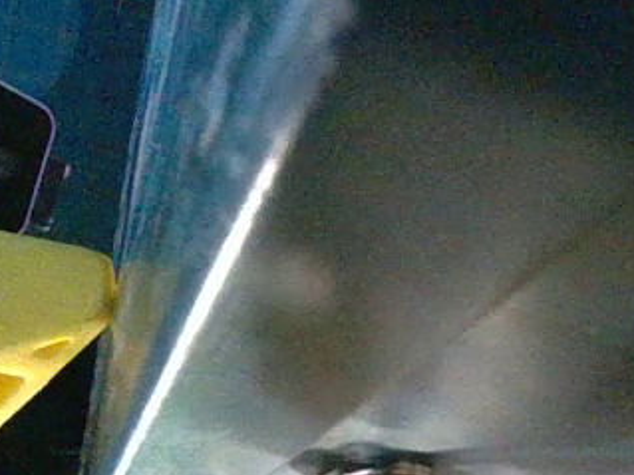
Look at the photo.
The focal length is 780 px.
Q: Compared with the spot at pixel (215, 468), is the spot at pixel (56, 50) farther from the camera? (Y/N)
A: Y
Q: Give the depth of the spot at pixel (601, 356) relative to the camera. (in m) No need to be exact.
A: 0.05 m
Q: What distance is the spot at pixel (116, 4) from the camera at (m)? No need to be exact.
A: 0.65 m
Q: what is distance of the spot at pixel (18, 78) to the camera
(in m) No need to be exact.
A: 0.64 m
